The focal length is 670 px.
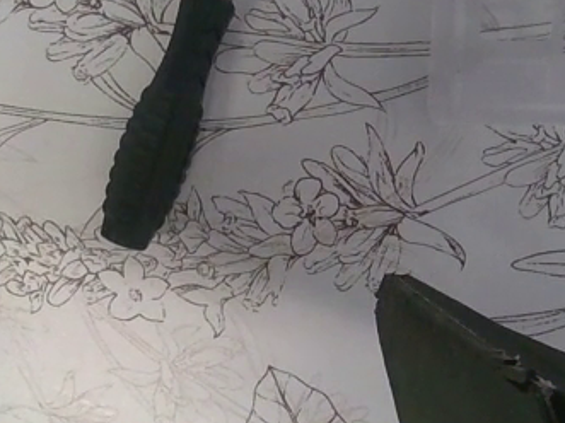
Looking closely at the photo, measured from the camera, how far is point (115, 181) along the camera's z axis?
0.181 metres

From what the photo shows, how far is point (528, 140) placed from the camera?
0.199 m

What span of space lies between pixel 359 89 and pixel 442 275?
59 millimetres

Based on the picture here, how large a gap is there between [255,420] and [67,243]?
7.9 cm

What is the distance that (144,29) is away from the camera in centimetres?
19.2

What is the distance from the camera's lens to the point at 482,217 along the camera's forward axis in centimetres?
20.1

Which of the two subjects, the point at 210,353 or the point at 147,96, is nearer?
the point at 147,96

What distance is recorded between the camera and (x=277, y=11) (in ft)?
0.633

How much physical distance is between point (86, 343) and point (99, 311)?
1.1 cm

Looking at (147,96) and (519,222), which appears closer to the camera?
(147,96)

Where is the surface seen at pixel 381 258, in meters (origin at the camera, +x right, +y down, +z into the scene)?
(0.028, 0.014, 0.201)

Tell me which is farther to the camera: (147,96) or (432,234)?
(432,234)

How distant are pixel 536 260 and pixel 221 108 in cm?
10.1

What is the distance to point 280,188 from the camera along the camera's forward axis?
7.80 inches

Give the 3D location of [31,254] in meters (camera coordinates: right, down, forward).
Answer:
(-0.077, 0.013, 0.198)

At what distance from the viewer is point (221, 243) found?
0.654 feet

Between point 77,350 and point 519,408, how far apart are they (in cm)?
14.4

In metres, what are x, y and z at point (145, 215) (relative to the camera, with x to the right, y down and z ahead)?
(-0.037, 0.001, 0.181)

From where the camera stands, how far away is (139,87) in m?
0.194

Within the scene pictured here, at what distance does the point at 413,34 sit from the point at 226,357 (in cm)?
10.9

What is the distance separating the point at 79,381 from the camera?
0.202m
